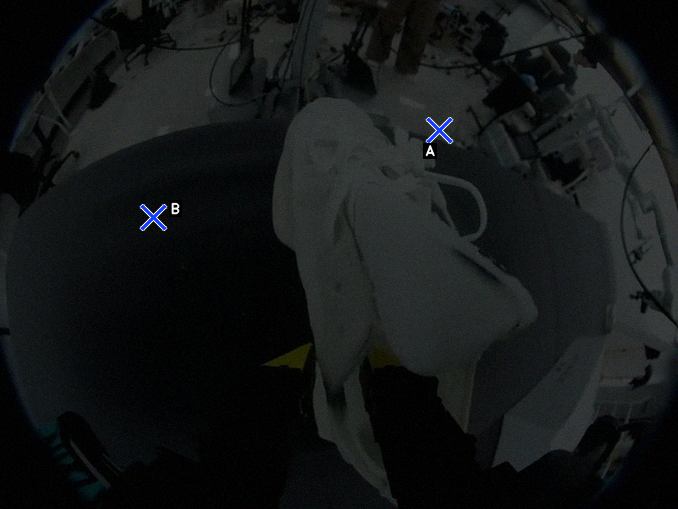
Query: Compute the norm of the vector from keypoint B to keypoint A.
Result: approx. 1791 mm
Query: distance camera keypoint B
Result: approx. 147 mm
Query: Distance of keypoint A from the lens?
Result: approx. 1367 mm
